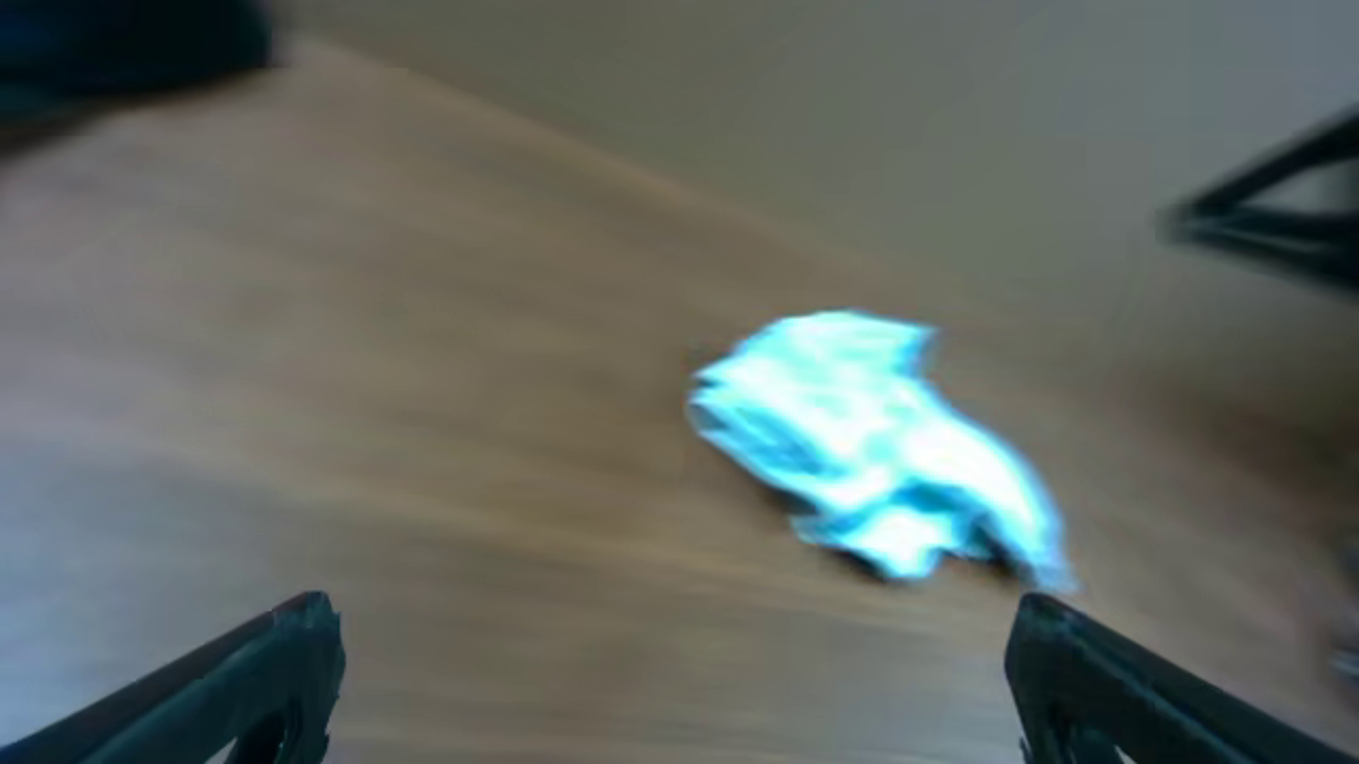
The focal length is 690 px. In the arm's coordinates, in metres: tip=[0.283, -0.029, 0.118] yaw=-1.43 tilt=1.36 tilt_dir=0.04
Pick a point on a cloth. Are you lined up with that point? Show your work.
Cloth: pixel (818, 406)
Going straight down, the gripper lands: below the picture
Gap right in the picture ≈ 0.117 m
Gap up in the picture ≈ 0.204 m
Picture right, in the arm's axes = (cos(yaw), sin(yaw)) = (cos(-1.43), sin(-1.43)) = (0.140, -0.990)
Picture up, in the arm's axes = (-sin(yaw), cos(yaw)) = (0.990, 0.140)
Move = gap right × picture right + gap up × picture up = 0.117 × (0.140, -0.990) + 0.204 × (0.990, 0.140) = (0.218, -0.087) m
Goal = tip + move = (0.283, -0.029) + (0.218, -0.087) = (0.501, -0.116) m
Length of the move = √(0.218² + (-0.087)²) = 0.235 m
Lined up (within 0.02 m)? 0.235 ≥ 0.02, so no
